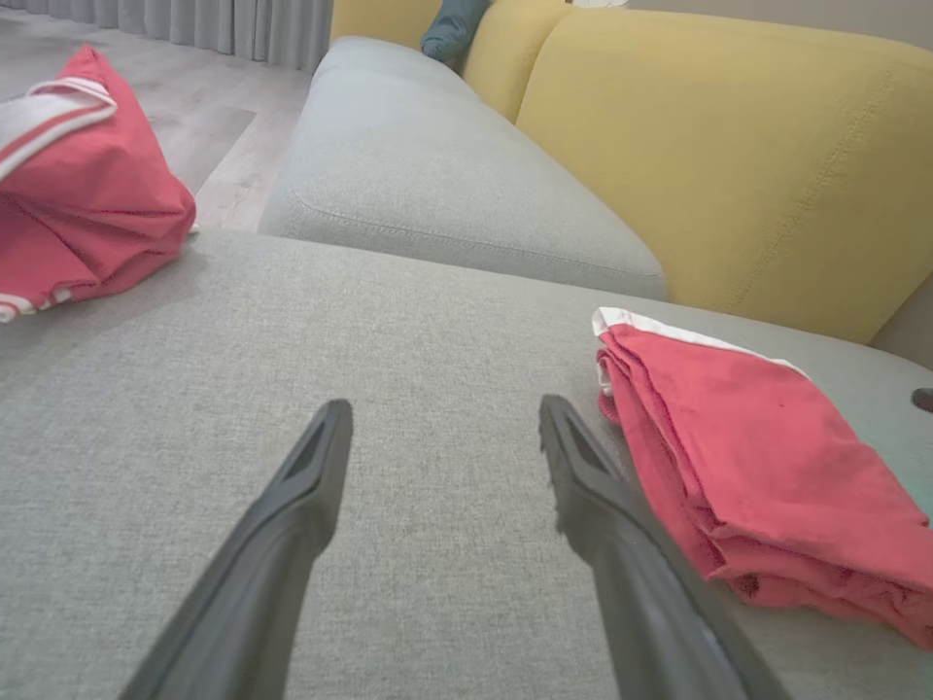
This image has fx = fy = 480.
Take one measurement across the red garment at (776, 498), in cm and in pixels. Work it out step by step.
Actual span ~ 21.4 cm
Edge pixels: (596, 314), (920, 645)
Apparent span = sqrt((920 - 596)**2 + (645 - 314)**2) = 463 px
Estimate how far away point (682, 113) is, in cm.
76.2
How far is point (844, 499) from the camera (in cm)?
21.2
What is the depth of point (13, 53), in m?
1.90
